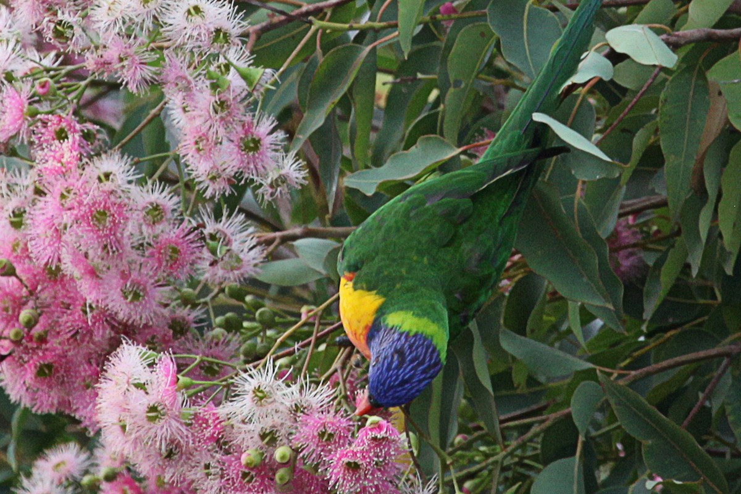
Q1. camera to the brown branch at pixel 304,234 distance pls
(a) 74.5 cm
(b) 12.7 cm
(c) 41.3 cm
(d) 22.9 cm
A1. a

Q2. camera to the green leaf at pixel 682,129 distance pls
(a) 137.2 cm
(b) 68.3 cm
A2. b

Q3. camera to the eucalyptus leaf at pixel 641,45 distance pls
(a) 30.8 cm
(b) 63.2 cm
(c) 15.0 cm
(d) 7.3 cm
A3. b

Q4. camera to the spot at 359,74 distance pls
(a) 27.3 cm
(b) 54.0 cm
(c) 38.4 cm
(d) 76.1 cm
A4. d

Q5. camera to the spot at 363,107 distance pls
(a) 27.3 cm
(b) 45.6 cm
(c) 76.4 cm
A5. c

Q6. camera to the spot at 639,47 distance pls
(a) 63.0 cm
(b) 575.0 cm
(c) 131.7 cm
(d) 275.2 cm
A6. a

